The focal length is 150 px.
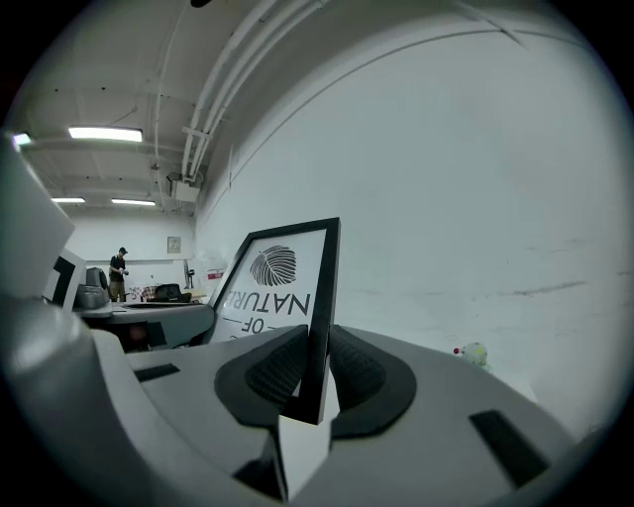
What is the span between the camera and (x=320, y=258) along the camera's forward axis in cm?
14.8

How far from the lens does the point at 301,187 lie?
0.737 meters

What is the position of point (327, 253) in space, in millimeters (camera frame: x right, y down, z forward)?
(10, 2, 148)

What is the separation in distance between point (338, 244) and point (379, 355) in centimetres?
10.8

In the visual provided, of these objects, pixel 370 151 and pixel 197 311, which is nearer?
pixel 197 311

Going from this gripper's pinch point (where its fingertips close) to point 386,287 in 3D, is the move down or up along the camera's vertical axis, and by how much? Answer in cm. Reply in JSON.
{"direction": "down", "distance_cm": 6.5}

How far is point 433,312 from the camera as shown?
36.4 centimetres

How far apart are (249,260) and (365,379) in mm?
170

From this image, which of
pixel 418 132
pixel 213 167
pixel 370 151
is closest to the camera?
pixel 418 132

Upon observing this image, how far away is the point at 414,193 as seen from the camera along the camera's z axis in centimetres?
40.3

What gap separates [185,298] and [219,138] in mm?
2928

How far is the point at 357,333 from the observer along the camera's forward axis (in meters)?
0.094

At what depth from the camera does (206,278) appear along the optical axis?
1.421 meters

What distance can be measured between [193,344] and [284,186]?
866mm

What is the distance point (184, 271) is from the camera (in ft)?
12.013

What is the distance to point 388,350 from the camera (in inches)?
2.69

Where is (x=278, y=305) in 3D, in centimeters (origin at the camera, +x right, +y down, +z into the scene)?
(-3.7, 5.1, 13.5)

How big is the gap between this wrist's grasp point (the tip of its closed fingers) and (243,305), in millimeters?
81

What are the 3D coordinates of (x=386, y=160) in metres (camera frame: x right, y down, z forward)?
(0.243, -0.323, 0.452)

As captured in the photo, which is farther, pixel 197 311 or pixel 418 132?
pixel 418 132

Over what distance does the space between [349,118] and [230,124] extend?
2.690 metres

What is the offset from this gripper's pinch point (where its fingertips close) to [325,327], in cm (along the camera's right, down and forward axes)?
(1.3, 0.7, 0.6)

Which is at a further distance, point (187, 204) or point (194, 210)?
point (194, 210)

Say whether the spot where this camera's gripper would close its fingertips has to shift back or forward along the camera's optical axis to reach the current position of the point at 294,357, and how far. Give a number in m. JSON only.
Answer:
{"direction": "back", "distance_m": 0.020}

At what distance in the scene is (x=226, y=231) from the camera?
5.332 feet

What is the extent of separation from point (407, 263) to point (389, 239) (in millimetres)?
98

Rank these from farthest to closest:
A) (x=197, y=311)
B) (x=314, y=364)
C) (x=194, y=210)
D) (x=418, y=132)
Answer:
(x=194, y=210) > (x=418, y=132) > (x=197, y=311) > (x=314, y=364)
